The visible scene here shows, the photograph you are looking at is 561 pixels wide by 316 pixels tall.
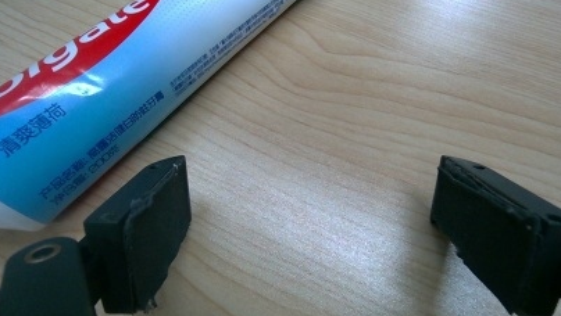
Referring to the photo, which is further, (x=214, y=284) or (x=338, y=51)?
(x=338, y=51)

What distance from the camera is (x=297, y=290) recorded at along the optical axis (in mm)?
94

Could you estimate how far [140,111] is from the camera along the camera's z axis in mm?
101

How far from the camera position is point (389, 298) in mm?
92

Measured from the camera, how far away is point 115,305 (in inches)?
2.54

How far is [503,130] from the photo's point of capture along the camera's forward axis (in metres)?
0.118

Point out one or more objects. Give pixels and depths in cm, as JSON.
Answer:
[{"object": "toothpaste tube", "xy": [95, 106], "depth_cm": 9.1}]

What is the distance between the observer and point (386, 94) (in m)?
0.128

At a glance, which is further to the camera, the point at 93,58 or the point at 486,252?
the point at 93,58

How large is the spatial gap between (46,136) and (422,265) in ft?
0.390

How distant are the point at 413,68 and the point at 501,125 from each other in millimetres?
43

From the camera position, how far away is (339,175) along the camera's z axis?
11.1cm

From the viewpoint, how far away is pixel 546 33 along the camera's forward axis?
0.143 m

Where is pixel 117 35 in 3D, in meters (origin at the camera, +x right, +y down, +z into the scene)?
(-0.053, -0.040, 0.098)

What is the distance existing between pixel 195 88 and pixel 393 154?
8.2cm

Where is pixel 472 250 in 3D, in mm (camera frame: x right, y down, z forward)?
(46, 22, 72)

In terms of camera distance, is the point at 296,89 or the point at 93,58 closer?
the point at 93,58
